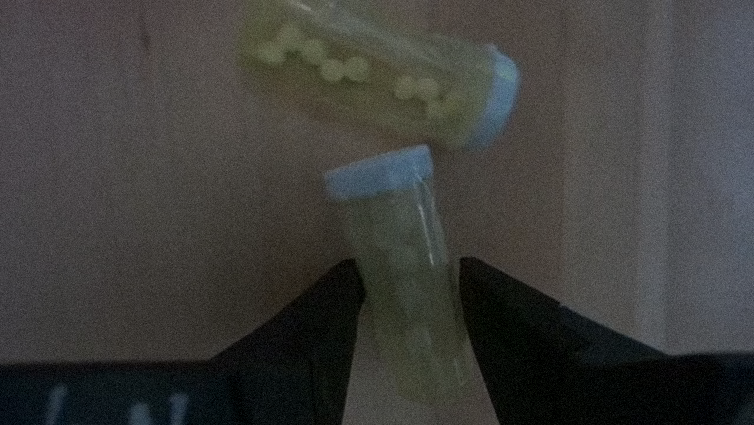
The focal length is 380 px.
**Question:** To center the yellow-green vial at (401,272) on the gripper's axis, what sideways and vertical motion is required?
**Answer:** left by 0.4cm / up by 0.9cm

